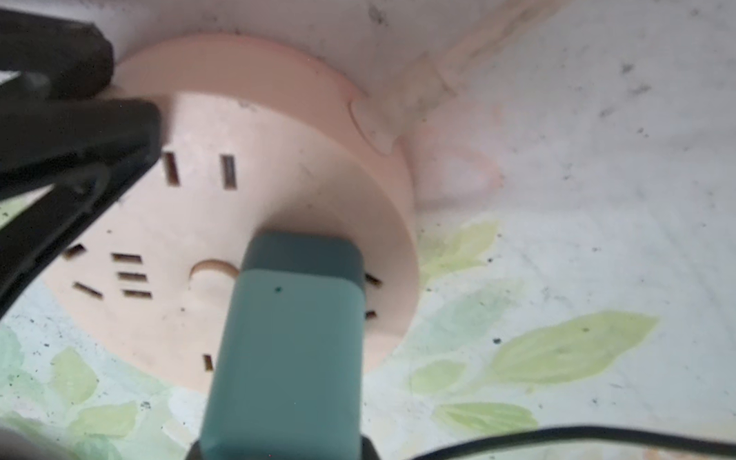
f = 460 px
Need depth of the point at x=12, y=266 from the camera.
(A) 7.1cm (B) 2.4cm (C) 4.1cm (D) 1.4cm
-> (A)
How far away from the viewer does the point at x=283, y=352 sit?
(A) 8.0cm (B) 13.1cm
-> (A)
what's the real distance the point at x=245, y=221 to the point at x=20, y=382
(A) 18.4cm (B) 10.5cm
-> (A)
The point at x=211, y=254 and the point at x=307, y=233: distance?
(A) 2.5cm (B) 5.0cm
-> (A)
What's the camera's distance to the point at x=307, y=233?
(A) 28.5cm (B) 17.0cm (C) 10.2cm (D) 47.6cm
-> (C)
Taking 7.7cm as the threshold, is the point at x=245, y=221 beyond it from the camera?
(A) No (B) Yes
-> (B)
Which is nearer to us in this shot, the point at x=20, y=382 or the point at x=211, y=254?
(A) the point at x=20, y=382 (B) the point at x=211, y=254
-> (B)
